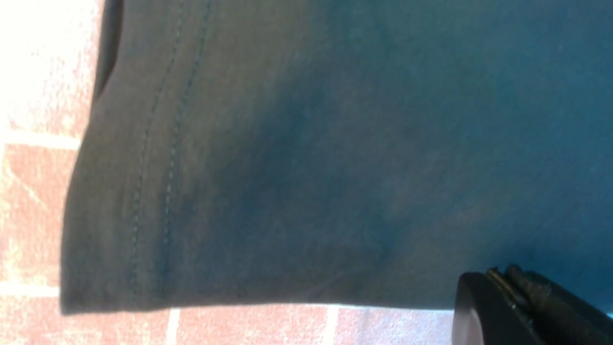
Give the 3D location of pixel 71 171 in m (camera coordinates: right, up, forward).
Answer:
(-0.059, 0.000, 0.126)

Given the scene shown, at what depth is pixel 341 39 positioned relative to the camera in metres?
0.121

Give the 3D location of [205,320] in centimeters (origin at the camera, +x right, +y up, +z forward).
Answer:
(-2.9, -4.3, 14.3)

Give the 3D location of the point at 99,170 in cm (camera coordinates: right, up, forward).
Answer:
(-5.0, 0.0, 12.1)

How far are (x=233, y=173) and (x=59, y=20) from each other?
5.7 centimetres

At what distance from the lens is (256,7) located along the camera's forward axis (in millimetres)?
120

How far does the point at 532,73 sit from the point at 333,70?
0.051m

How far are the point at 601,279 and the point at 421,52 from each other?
2.92 inches

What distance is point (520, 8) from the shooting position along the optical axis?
125 millimetres

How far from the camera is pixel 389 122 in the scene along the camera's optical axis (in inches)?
4.87

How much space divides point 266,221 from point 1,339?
0.250 feet

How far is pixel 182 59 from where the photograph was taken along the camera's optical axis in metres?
0.119

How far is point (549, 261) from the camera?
0.416 ft

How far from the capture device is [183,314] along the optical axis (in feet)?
0.464

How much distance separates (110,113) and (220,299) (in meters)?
0.054

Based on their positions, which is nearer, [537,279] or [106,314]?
[537,279]

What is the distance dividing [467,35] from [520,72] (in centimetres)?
1.6

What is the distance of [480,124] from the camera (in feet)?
0.412

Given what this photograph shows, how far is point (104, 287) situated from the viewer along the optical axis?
122 mm
